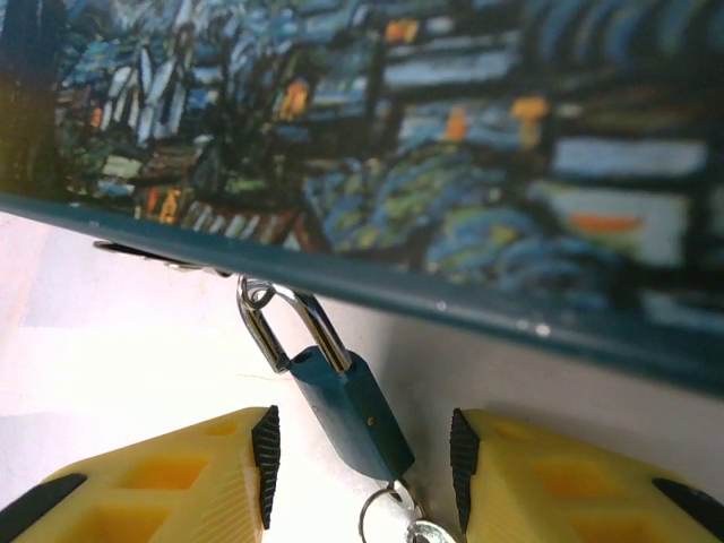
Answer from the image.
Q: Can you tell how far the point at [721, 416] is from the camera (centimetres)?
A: 7.5 centimetres
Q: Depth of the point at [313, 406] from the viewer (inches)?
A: 3.8 inches
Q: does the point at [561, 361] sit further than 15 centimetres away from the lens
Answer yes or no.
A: no
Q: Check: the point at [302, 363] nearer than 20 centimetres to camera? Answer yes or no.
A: yes
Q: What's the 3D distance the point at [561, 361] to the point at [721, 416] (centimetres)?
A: 2.6 centimetres
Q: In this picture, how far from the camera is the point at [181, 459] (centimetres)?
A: 7.2 centimetres
